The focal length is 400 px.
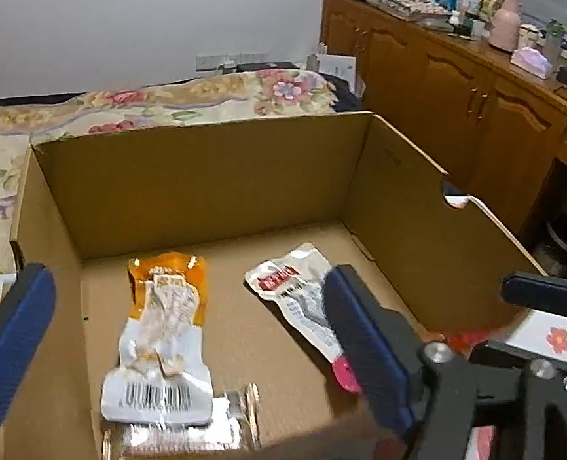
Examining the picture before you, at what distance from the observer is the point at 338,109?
1.282m

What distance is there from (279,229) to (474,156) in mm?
1348

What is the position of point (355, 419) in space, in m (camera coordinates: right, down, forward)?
(0.035, 0.082, 0.159)

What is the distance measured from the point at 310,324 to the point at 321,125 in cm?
16.8

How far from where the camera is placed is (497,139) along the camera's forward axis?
134.0 cm

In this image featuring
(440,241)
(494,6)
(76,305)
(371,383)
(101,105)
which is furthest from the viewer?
(494,6)

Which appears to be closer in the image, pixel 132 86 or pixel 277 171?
pixel 277 171

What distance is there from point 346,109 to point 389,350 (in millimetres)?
1289

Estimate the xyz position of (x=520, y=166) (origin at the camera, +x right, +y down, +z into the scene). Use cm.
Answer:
(88.1, -18.2, 127.3)

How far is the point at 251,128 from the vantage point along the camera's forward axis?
0.316 meters

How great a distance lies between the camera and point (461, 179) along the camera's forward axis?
156.7cm

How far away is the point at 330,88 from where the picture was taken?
4.471 ft

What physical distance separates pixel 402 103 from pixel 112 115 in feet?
4.270

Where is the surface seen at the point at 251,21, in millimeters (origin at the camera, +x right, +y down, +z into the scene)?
(-135, -1107, 1941)

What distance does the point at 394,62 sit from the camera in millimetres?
1718

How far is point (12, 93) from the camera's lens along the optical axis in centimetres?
157.6

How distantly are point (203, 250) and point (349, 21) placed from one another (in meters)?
1.932

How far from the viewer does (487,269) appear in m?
0.269

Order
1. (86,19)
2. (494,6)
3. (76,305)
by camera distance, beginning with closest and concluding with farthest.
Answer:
(76,305) → (494,6) → (86,19)

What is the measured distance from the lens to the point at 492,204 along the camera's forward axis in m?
1.456

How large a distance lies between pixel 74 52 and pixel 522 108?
1966mm

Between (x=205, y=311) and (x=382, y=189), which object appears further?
(x=382, y=189)
